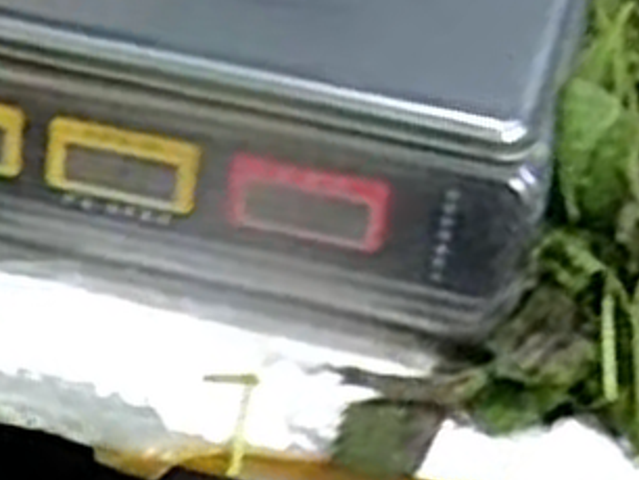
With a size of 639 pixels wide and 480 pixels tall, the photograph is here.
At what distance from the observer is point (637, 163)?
2.213 ft

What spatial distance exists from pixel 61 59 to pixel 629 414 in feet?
0.892

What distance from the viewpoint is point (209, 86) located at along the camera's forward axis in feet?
2.125

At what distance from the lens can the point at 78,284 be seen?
2.269ft

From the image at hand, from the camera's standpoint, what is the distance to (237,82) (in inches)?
25.48

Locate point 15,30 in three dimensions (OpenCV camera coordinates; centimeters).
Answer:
(-12.7, -8.8, 65.2)

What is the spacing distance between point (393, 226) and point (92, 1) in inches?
6.62

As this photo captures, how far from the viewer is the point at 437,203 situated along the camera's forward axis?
634 millimetres

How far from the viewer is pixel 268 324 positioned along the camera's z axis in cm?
68.5

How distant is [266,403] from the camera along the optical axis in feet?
2.065

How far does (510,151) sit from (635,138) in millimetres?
85

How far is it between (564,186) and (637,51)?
0.368ft

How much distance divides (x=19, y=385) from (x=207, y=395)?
0.250ft

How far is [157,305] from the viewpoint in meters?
0.694

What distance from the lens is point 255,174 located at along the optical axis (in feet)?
2.120

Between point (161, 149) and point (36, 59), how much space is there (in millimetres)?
65

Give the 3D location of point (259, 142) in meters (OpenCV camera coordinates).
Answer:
(-0.024, -0.040, 0.643)

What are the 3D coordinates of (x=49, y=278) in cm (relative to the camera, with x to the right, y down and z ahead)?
(-12.0, 1.7, 69.2)
